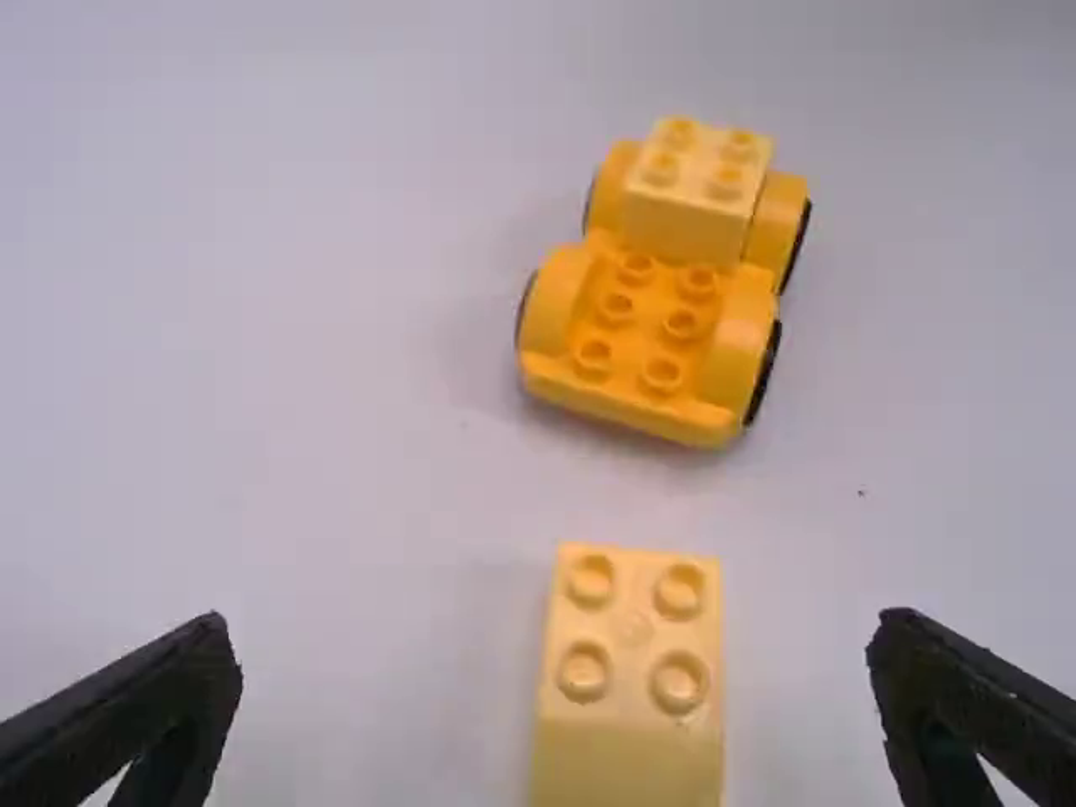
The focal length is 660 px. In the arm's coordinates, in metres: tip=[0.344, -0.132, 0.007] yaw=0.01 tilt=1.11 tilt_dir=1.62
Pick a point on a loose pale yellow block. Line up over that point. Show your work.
Loose pale yellow block: at (631, 740)
Where the gripper would land: (567, 686)
Offset right in the picture ~ 0.011 m
Offset up in the picture ~ -0.008 m
Picture right, in the arm's axes = (cos(yaw), sin(yaw)) = (cos(0.01), sin(0.01)) = (1.000, 0.010)
Picture up, in the arm's axes = (-sin(yaw), cos(yaw)) = (-0.010, 1.000)
Move = offset right * picture right + offset up * picture up = 0.011 * (1.000, 0.010) + (-0.008) * (-0.010, 1.000) = (0.011, -0.008) m
New position = tip + move = (0.344, -0.132) + (0.011, -0.008) = (0.355, -0.140) m
Length of the move = sqrt(0.011**2 + (-0.008)**2) = 0.014 m
Lined up before the move (within 0.02 m)? 0.014 < 0.02, so yes
